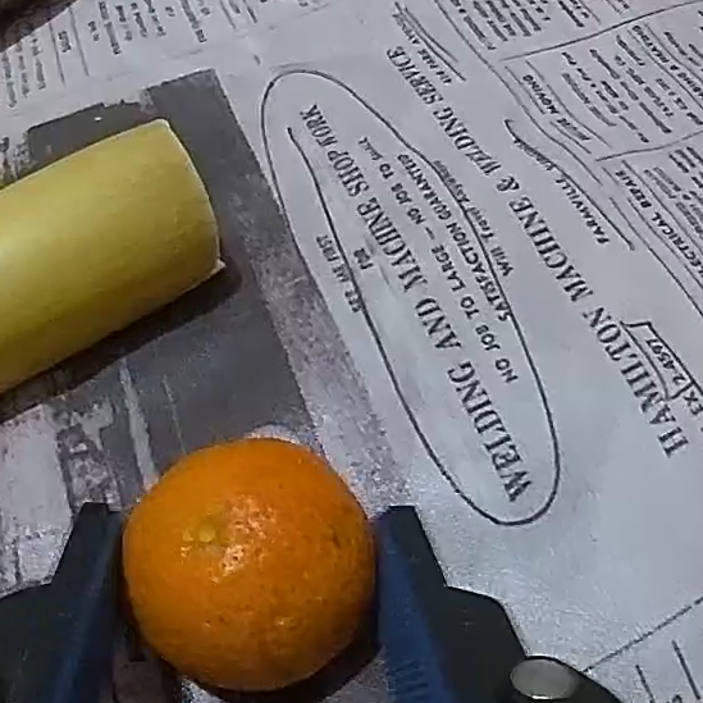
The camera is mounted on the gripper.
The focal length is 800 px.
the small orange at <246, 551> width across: 3.5 centimeters
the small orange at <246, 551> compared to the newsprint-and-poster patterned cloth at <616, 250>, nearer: the small orange
